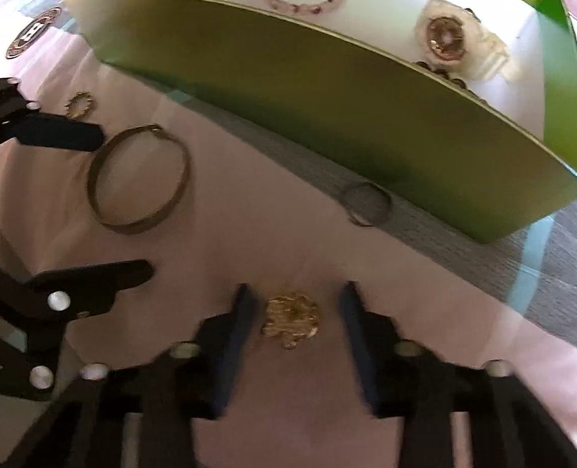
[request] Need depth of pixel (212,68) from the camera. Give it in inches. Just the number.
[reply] 4.6
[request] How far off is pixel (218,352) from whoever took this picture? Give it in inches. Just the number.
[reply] 3.2
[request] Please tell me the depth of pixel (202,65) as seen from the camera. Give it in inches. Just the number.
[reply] 4.7
